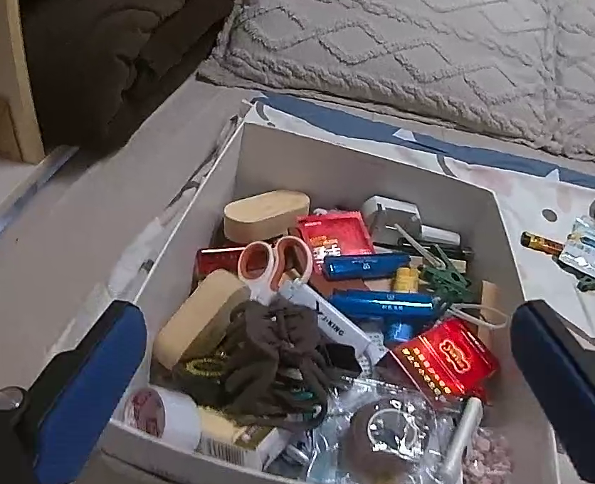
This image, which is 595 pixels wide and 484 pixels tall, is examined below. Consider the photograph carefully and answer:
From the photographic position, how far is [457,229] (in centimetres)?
44.0

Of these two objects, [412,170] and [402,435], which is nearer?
[402,435]

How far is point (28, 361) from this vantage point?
319 mm

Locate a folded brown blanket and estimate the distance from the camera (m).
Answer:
[130, 26], 0.450 m

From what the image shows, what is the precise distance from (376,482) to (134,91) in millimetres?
511

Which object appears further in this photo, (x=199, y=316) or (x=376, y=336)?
(x=376, y=336)

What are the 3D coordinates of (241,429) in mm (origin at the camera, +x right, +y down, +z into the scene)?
(-33, 110, 239)

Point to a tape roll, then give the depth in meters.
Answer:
(390, 433), 0.233 meters

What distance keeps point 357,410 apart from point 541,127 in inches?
28.98

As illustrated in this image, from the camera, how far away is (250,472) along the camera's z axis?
0.184 m

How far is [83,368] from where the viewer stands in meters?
0.084

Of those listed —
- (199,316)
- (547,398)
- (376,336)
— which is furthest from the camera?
(376,336)

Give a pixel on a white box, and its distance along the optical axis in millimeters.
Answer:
[372,162], 415 millimeters

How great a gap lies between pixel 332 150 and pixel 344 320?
0.176m

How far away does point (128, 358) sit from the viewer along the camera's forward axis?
10.4 cm

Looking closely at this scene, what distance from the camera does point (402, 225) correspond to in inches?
16.94

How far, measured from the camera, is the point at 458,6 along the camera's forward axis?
697 millimetres

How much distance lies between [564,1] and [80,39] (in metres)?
0.951

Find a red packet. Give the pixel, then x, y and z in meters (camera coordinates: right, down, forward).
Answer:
[447, 358], at (0.106, 0.086, 0.296)

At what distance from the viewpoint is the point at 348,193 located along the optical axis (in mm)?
438

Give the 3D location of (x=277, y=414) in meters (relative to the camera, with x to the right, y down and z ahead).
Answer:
(-0.013, 0.105, 0.252)
